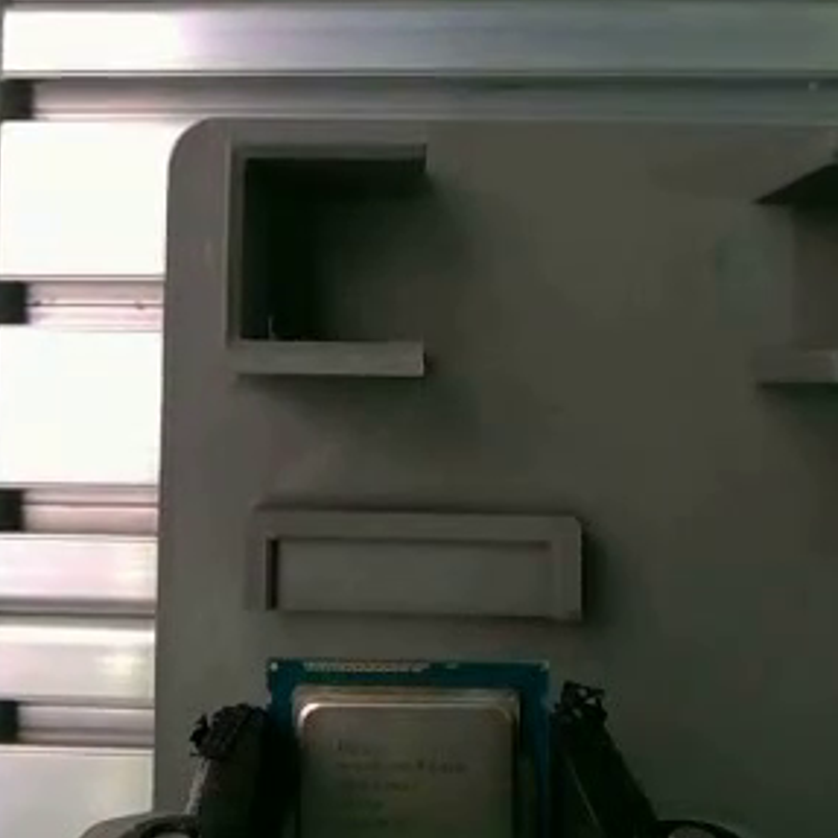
Zoomed in at the bottom of this image and scrolling up, which of the cpu or the rectangular moulding comes into view first? -> the cpu
If the robot must leave behind whichever item appears nearer the top of the photo, which of the cpu or the rectangular moulding does it take? -> the cpu
